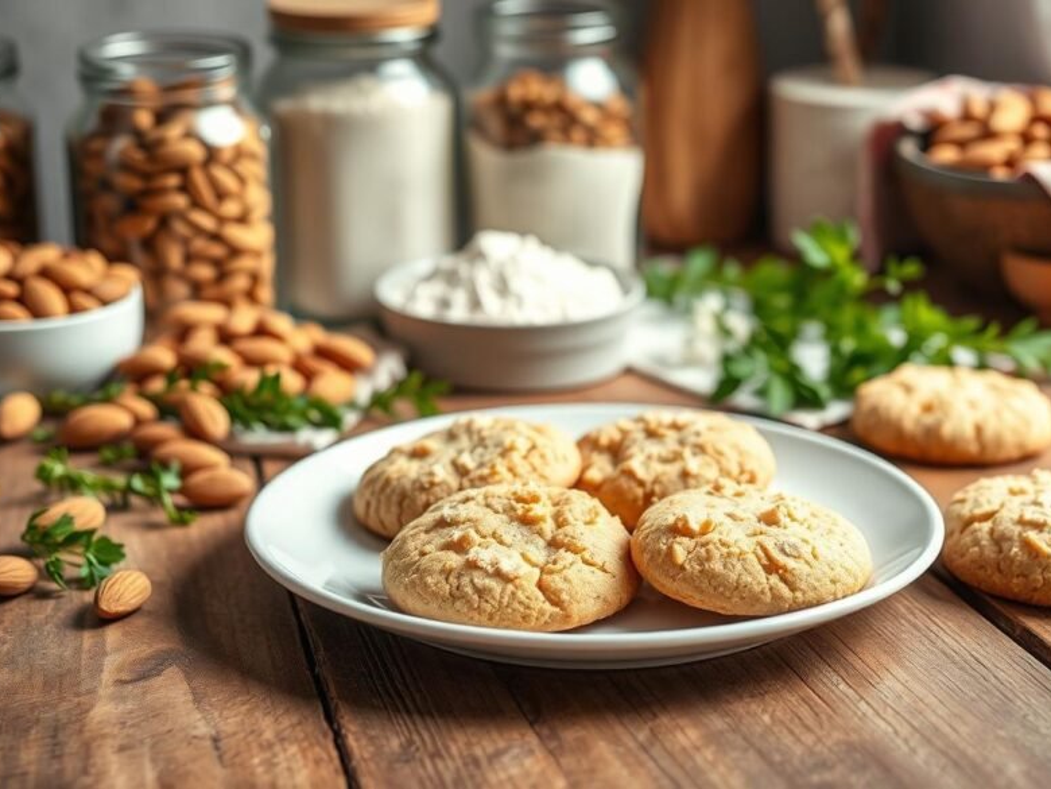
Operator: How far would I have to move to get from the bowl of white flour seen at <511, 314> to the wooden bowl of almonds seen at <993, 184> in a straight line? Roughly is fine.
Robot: approximately 23 centimetres
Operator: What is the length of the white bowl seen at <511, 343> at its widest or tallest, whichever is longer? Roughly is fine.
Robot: approximately 11 centimetres
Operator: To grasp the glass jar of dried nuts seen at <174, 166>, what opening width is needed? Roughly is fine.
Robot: approximately 9 centimetres
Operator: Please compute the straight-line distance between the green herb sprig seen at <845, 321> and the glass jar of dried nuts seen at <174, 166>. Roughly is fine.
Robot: approximately 31 centimetres
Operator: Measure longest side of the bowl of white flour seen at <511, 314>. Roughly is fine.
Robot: approximately 11 centimetres
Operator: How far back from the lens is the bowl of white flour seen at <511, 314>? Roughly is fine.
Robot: approximately 105 centimetres
